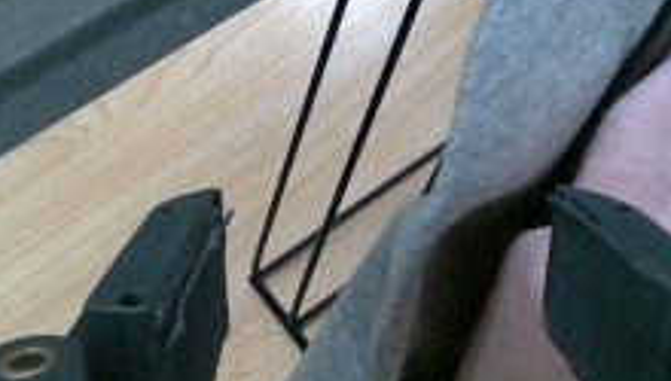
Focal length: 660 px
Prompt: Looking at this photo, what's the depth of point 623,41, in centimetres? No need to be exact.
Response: 14 centimetres.

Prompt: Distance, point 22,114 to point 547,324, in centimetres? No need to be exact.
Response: ~124 centimetres

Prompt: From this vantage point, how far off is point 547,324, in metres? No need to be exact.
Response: Around 0.11 metres.

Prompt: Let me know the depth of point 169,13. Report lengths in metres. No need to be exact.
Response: Depth: 1.29 metres.

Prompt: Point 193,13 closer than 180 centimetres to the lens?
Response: Yep

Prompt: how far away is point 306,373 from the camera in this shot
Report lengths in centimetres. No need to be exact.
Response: Roughly 19 centimetres.

